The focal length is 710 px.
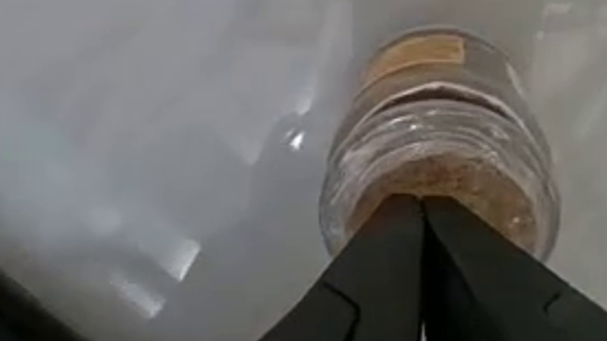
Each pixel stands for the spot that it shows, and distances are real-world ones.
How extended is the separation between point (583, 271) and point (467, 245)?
10.3 centimetres

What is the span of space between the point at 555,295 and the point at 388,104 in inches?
2.40

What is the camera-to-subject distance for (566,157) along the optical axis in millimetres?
161

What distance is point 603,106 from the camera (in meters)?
0.154

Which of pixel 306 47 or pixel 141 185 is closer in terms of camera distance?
pixel 306 47

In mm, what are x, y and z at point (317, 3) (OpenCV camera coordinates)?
(3, -37, 156)

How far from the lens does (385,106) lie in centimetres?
12.5

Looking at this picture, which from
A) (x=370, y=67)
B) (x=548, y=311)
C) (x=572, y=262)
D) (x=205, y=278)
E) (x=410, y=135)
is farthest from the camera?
(x=205, y=278)

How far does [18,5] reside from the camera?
16.9 cm

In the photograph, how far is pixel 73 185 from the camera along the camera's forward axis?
0.188 meters

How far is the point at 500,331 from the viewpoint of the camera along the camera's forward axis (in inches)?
2.60

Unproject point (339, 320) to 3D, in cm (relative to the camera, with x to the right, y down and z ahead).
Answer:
(0.3, 1.4, 6.7)

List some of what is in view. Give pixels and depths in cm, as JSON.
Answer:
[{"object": "small cork-topped jar", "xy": [438, 133], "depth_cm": 11.4}]

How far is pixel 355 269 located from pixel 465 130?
4.5cm

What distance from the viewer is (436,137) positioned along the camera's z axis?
0.112m

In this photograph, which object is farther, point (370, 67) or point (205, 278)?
point (205, 278)

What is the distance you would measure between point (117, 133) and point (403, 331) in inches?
5.07

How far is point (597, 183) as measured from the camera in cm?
16.2
